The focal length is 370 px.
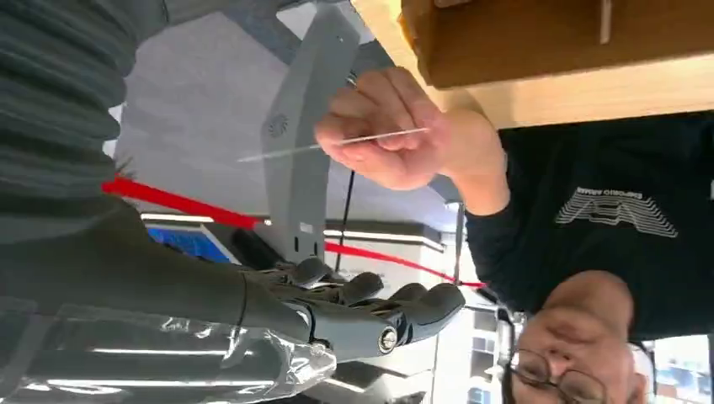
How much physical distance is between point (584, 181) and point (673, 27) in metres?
0.537

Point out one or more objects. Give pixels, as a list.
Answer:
- card (379, 136)

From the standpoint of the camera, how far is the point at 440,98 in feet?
1.646

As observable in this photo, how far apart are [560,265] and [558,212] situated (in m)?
0.097

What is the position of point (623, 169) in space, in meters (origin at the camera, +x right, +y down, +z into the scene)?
(0.471, -0.062, 0.640)

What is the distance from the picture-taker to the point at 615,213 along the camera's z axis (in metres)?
0.644

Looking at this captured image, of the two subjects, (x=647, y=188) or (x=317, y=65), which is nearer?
(x=647, y=188)

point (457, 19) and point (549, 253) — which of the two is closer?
point (457, 19)

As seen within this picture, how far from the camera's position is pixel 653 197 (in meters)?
0.627

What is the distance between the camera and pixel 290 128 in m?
1.293

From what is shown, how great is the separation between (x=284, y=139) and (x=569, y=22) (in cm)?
117.0

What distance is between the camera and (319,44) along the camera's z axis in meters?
1.328

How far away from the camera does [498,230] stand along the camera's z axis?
0.658 meters

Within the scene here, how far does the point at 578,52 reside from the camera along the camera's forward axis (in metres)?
0.202

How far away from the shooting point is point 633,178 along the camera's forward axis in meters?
0.636

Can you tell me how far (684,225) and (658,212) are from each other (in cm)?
4.0

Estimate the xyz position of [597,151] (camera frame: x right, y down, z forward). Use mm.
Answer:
(434, -97, 655)

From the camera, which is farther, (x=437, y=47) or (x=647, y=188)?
(x=647, y=188)
